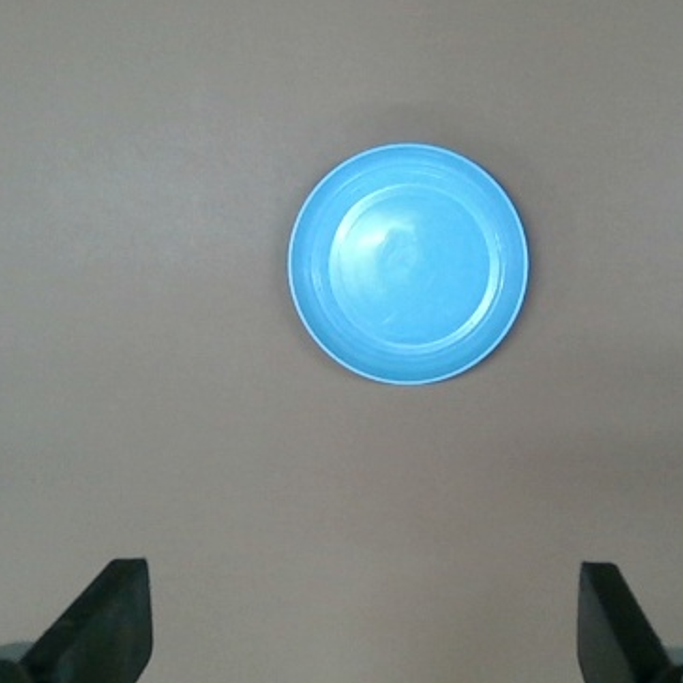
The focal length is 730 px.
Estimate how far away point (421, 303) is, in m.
0.62
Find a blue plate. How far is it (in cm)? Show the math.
Position in the image: (409, 254)
Endpoints: (409, 145), (409, 383)
Size in the image = 383 − 145 = 238 px
Actual size ≈ 19.9 cm
Depth = focal length × actual size / size in the image = 730 × 19.9 / 238 = 61.0 cm
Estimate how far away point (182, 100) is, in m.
0.62
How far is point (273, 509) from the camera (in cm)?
65.2
